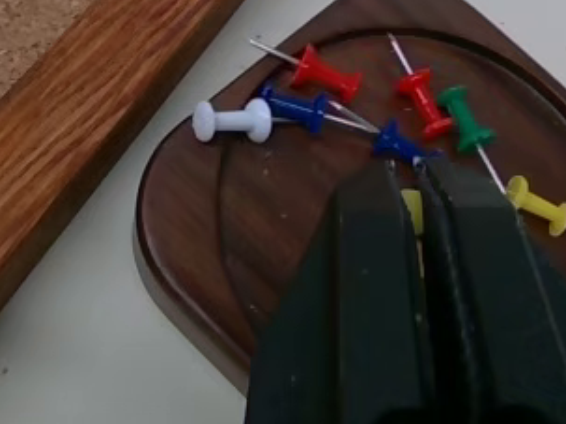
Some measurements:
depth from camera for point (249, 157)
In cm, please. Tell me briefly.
The z-distance from the camera to point (249, 157) is 13 centimeters.
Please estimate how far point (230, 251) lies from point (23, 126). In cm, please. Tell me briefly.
The real-world distance between point (230, 251) and point (23, 126) is approximately 4 centimeters.
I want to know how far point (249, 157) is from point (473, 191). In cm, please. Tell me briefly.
Measured in 3D, the distance from point (249, 157) to point (473, 191) is 6 centimeters.
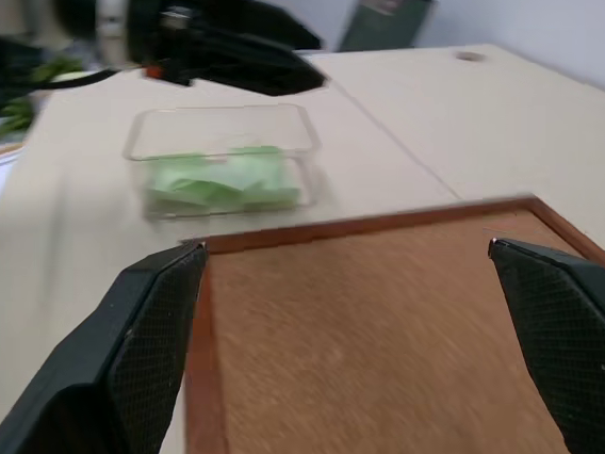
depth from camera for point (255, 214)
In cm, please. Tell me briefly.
The z-distance from the camera to point (255, 214) is 34 centimeters.
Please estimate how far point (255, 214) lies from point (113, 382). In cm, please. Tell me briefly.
The real-world distance between point (255, 214) and point (113, 382) is approximately 28 centimeters.
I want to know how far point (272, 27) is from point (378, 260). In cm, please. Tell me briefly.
Measured in 3D, the distance from point (272, 27) to point (378, 260) is 16 centimeters.
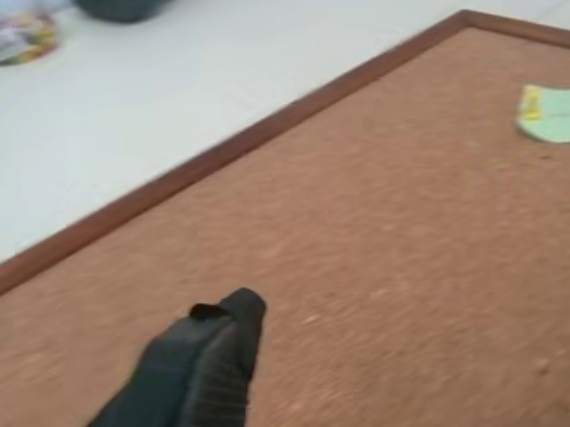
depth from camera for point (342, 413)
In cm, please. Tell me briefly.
The z-distance from the camera to point (342, 413) is 18 centimeters.
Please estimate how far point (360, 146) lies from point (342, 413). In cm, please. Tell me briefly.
The real-world distance between point (360, 146) and point (342, 413) is approximately 15 centimeters.
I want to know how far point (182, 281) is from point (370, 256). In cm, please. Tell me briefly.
Measured in 3D, the distance from point (182, 281) to point (370, 256) is 7 centimeters.
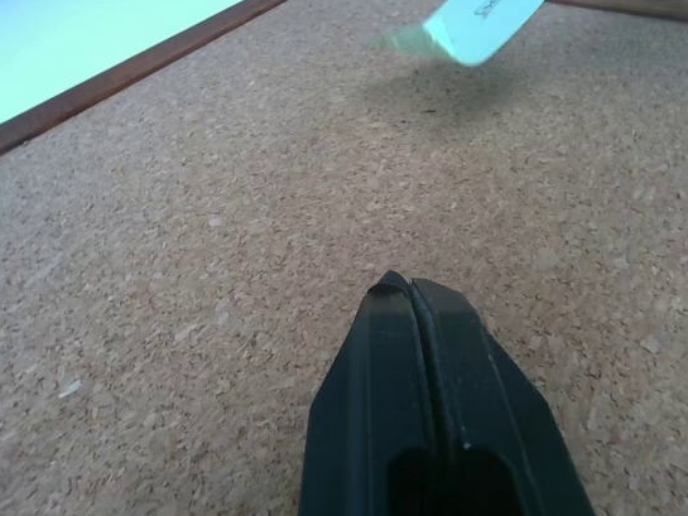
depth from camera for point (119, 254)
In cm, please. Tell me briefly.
The z-distance from the camera to point (119, 254) is 13 centimeters.
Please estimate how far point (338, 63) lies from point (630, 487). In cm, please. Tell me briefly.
The real-world distance between point (338, 63) and point (630, 487) is approximately 17 centimeters.
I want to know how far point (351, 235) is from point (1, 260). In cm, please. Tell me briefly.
Measured in 3D, the distance from point (351, 235) to point (1, 260) is 10 centimeters.
